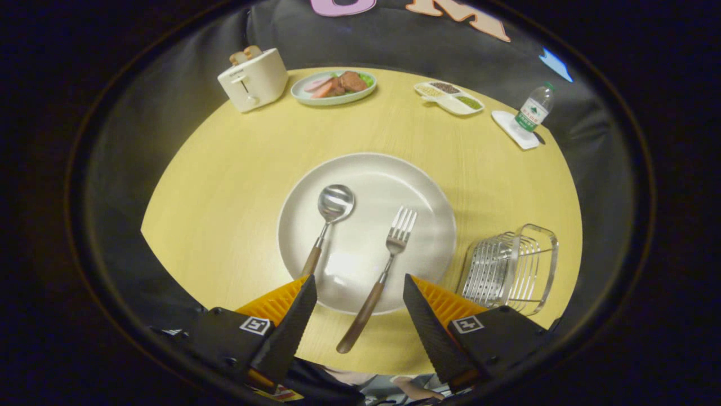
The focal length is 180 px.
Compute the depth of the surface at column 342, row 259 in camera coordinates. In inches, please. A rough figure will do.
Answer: Depth: 8 inches.
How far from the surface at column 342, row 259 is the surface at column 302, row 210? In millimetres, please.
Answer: Best guess: 90 millimetres.
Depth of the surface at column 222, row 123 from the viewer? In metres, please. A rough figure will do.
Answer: About 0.37 metres from the camera.
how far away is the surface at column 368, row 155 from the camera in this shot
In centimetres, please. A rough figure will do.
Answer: I'd estimate 25 centimetres.
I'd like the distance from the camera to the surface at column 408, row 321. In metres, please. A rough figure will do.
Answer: Depth: 0.18 metres.
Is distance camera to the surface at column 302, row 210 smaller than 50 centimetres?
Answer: yes
